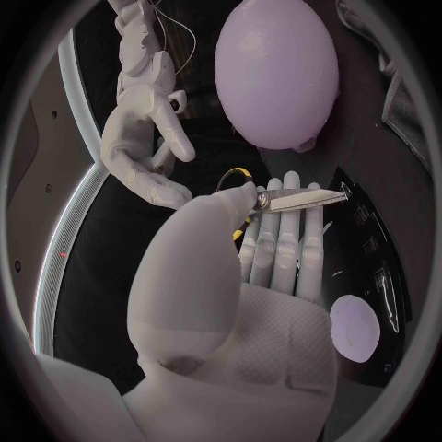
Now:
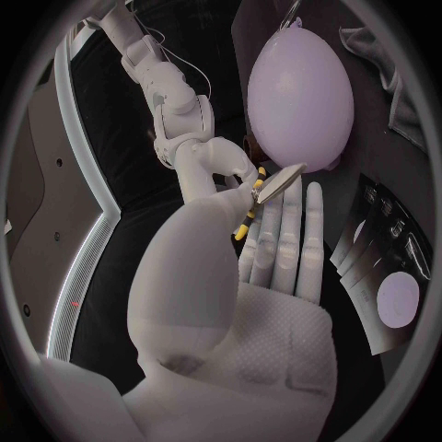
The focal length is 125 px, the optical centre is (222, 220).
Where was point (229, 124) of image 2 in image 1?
hidden
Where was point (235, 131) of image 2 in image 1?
hidden
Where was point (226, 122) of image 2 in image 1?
hidden
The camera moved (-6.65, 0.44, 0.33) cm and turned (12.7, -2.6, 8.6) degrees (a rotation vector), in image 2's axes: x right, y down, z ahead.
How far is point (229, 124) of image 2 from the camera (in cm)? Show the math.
Match in image 1: hidden, so can't triangulate
Estimated depth ~ 107.1 cm
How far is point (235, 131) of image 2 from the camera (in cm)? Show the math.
Match in image 1: hidden, so can't triangulate
Estimated depth ~ 111.2 cm
